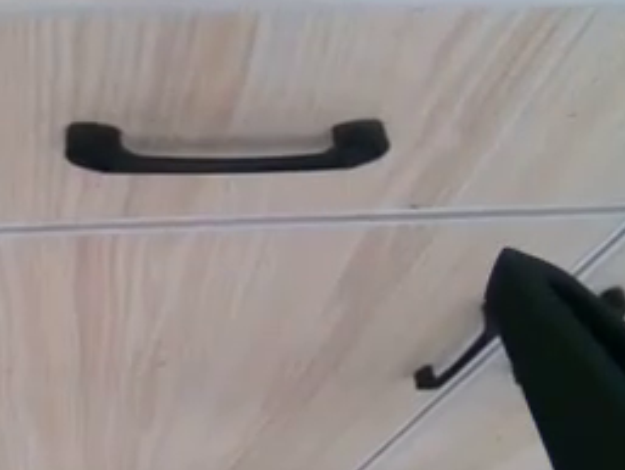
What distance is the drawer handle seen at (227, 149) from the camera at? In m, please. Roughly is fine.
I'd say 0.33 m.

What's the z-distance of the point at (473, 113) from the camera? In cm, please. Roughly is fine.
That's 35 cm.

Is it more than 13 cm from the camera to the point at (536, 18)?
yes

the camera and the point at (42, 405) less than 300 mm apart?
no

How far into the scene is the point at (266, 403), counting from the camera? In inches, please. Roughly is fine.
Looks like 24 in.

